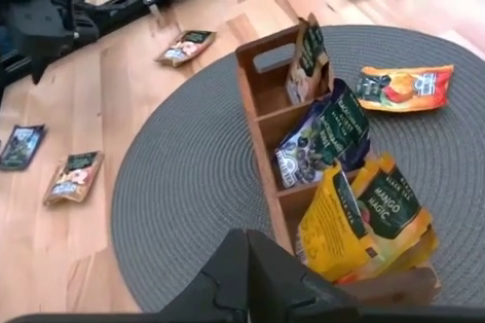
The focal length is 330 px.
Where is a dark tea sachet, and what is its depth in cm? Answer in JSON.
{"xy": [24, 143], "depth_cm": 46.5}
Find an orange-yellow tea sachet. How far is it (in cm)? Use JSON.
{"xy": [394, 88], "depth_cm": 29.9}
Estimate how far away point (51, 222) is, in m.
0.371
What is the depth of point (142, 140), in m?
0.389
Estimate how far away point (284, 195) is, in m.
0.233
